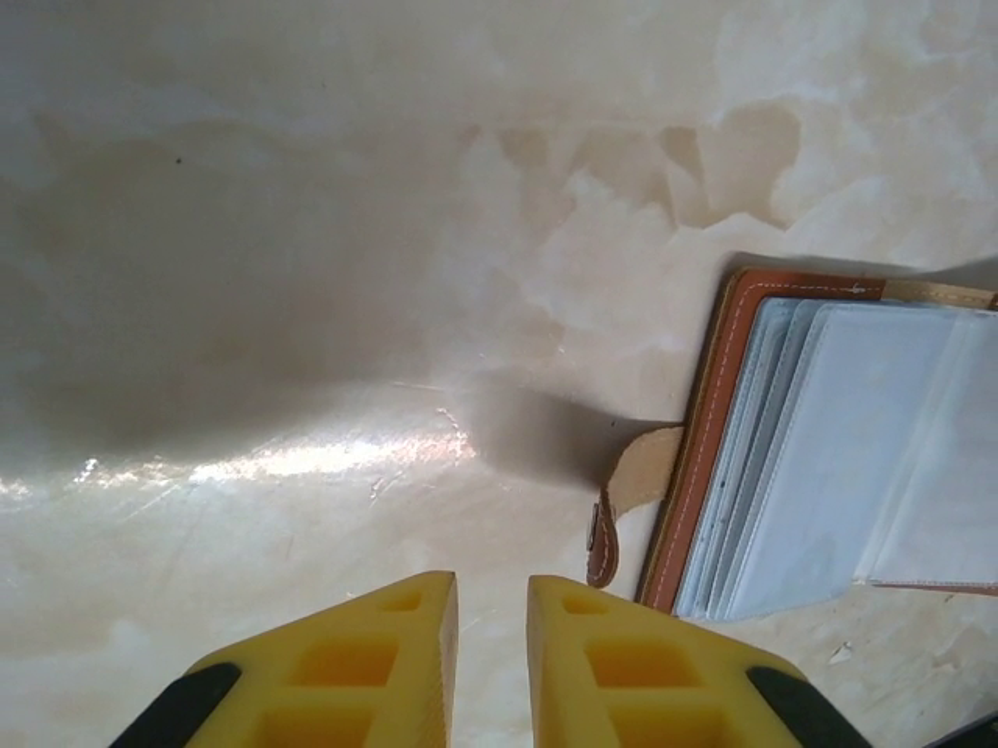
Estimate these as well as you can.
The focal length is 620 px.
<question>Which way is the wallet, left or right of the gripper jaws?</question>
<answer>right</answer>
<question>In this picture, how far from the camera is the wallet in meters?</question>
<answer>~0.168 metres</answer>
